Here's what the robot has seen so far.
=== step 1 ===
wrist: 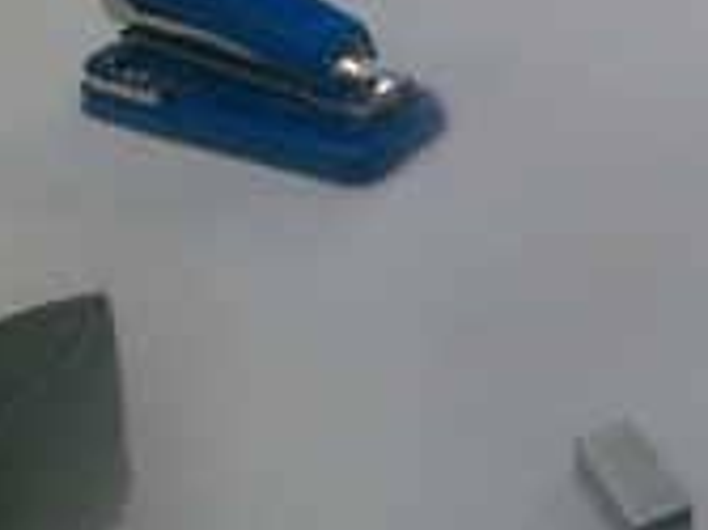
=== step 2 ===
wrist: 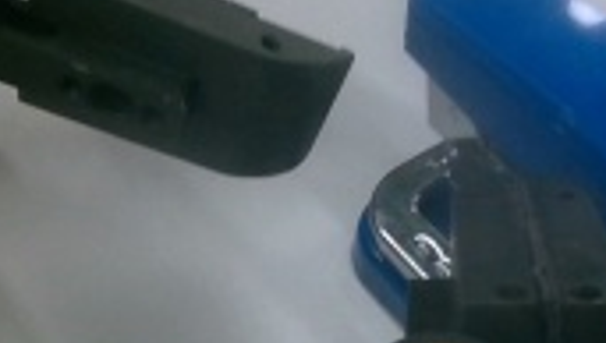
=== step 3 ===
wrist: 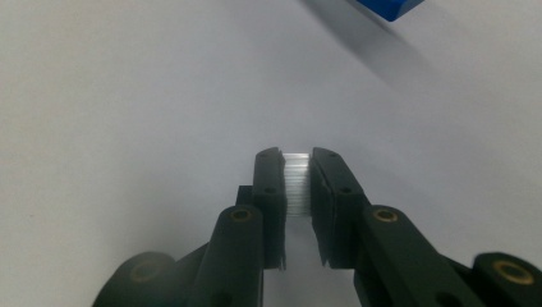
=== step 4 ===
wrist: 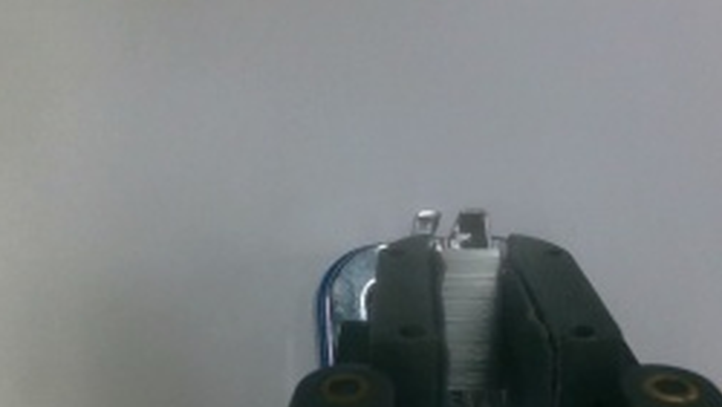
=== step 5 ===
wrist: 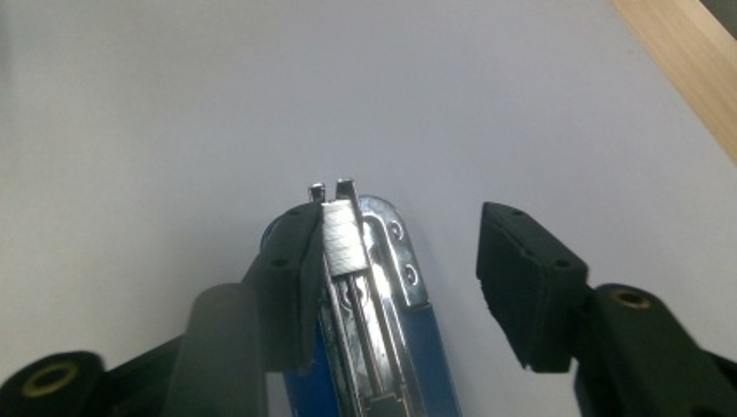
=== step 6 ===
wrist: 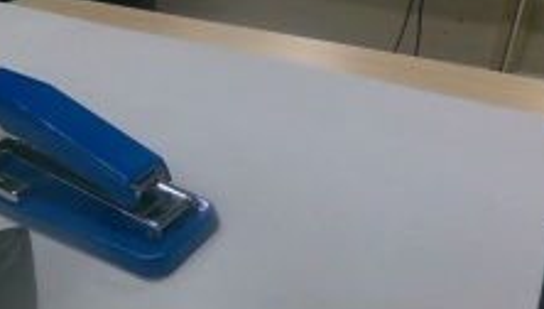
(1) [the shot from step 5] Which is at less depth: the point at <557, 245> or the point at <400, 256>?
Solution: point at <557, 245>
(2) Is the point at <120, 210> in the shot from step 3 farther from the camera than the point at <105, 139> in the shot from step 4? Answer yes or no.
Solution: no
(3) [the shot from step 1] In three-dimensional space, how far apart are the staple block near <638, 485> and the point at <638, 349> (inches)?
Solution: 1.7
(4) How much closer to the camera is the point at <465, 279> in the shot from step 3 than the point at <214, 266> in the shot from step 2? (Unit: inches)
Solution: 4.4
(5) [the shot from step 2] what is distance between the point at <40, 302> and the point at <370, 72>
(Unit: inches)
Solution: 3.9
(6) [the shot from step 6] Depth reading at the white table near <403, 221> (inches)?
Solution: 9.7
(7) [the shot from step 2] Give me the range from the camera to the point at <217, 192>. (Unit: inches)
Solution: 7.4
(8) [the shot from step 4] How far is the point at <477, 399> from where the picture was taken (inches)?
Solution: 3.7
